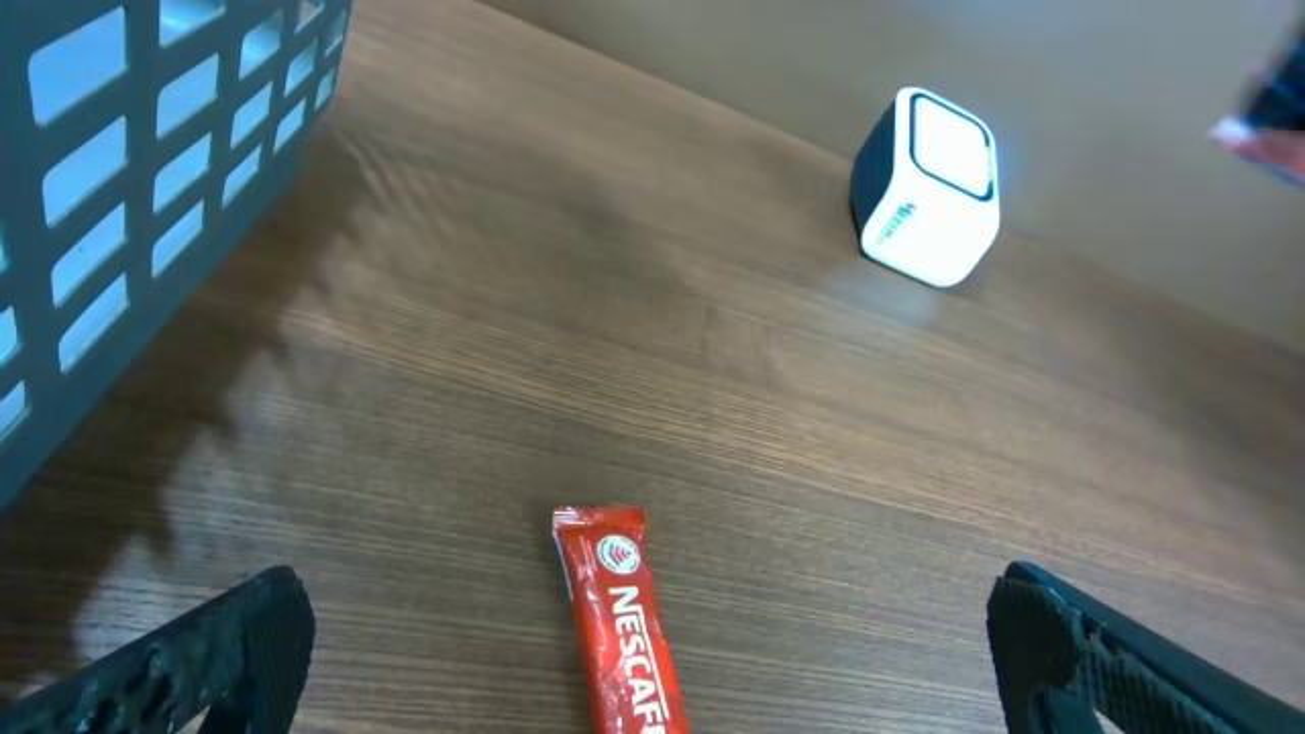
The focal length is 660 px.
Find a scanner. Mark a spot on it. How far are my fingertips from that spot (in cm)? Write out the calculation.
Where the fingertips would meet: at (647, 602), depth ≈ 9.5 cm
Scanner: at (928, 184), depth ≈ 44.1 cm
Ahead = object depth - fingertip depth = 44.1 - 9.5 = 34.6 cm
Right of the fingertips ≈ 18.5 cm
Down from the fingertips ≈ -15.7 cm
Total distance = √(ahead² + right² + down²) = √(34.6² + 18.5² + (-15.7)²) = 42.3 cm
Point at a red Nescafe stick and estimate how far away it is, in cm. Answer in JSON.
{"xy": [620, 624], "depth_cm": 20.2}
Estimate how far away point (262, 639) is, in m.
0.082
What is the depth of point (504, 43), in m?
0.473
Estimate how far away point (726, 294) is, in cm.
37.0
